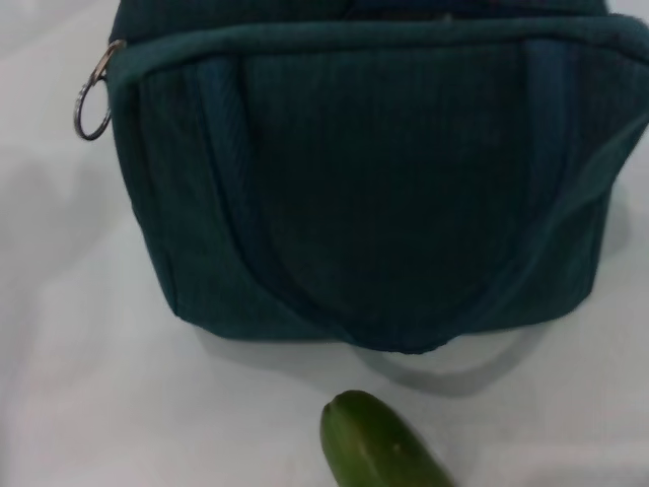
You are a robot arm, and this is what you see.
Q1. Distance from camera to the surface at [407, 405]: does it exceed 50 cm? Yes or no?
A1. no

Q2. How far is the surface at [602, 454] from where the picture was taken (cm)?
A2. I'd say 30.4 cm.

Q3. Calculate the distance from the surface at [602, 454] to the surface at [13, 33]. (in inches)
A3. It comes to 21.3 in.

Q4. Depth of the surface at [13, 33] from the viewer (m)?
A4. Approximately 0.527 m.

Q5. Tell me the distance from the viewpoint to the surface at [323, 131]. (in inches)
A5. Approximately 9.2 in.

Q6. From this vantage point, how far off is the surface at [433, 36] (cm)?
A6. 21.9 cm or so.

